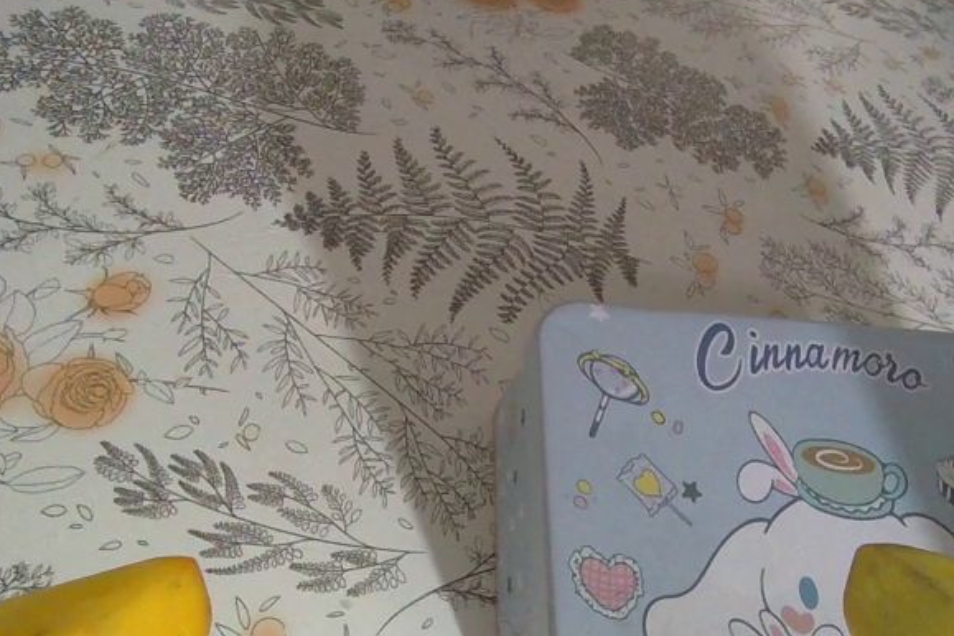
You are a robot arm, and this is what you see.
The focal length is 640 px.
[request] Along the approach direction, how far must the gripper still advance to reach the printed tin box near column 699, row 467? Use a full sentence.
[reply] Only counting the approach direction, the printed tin box near column 699, row 467 is forward of the fingertip plane by 76 mm.
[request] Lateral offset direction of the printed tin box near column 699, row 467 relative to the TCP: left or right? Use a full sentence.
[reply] To line up with the printed tin box near column 699, row 467, the gripper must shift right.
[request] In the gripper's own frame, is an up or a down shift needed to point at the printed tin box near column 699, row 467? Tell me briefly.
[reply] Shift down.
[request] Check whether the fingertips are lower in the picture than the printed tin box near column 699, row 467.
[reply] Yes.
